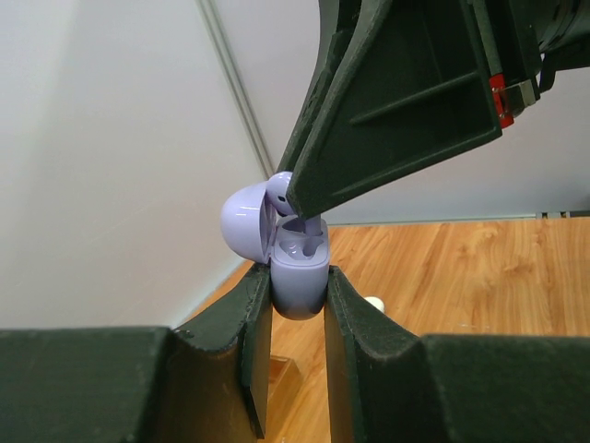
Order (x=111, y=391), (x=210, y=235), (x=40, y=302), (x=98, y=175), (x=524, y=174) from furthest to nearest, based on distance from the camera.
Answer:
(x=210, y=235)
(x=524, y=174)
(x=98, y=175)
(x=40, y=302)
(x=111, y=391)

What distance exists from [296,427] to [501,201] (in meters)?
0.630

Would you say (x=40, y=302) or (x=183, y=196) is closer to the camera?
(x=40, y=302)

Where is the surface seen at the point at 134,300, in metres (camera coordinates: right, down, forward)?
(-0.322, 0.146, 0.691)

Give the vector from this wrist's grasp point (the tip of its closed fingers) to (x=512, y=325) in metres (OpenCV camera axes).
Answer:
(0.285, 0.117, 0.330)

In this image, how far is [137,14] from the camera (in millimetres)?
716

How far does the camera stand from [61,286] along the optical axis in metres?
0.589

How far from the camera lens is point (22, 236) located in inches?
21.55

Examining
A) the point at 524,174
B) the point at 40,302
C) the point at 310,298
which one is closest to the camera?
the point at 310,298

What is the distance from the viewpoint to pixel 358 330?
0.079m

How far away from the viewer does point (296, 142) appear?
0.137 m

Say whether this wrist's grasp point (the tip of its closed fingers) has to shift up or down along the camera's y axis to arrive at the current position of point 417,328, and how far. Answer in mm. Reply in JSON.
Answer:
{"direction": "down", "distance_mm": 134}

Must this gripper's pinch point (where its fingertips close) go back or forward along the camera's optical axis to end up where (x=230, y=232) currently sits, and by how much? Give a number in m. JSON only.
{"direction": "back", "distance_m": 0.030}

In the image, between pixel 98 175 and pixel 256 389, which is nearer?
pixel 256 389

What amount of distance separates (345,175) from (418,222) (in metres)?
0.800

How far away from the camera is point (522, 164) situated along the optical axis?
2.368 feet

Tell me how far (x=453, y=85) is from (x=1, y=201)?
640 mm

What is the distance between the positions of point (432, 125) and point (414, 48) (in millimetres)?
28

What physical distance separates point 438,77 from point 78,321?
2.225ft

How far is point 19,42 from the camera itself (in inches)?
21.70

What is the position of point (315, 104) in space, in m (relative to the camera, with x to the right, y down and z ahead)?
(0.006, -0.046, 0.139)

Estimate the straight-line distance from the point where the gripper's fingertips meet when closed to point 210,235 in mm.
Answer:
740

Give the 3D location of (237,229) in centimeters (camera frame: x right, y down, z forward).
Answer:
(-2.1, 0.1, 11.8)

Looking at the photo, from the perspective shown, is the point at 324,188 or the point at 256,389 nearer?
the point at 256,389

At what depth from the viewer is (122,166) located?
0.682 meters

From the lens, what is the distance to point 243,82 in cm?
93.0

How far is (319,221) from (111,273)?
2.101 feet
